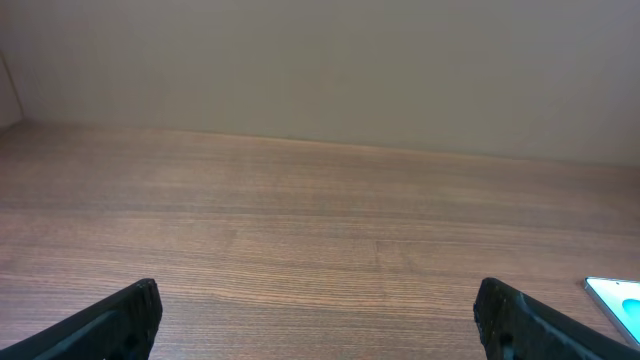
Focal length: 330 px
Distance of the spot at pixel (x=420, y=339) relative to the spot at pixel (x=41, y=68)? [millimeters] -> ~725 millimeters
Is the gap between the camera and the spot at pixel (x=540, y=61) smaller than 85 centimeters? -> yep
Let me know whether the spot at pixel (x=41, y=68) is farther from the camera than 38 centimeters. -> yep
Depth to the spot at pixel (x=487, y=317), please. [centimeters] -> Maybe 8.9 centimeters.
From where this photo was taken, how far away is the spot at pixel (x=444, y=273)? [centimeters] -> Maybe 34.9 centimeters.
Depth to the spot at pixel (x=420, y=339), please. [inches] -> 10.9 inches.
